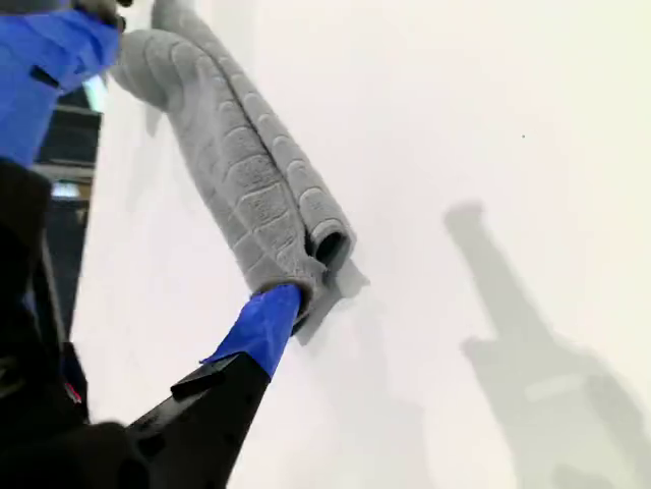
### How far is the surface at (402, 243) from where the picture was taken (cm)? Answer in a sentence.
The range from the camera to the surface at (402, 243) is 22.9 centimetres.

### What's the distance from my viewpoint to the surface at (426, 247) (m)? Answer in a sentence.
The z-distance from the camera to the surface at (426, 247) is 0.216 metres.

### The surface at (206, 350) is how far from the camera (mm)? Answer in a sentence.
Along the camera's viewing axis, the surface at (206, 350) is 431 millimetres out.

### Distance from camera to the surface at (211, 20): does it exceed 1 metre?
no

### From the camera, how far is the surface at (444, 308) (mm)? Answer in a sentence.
The surface at (444, 308) appears at a camera distance of 209 millimetres.

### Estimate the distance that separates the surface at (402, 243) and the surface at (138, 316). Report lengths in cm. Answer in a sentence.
Measured point to point, the surface at (402, 243) and the surface at (138, 316) are 47.8 centimetres apart.

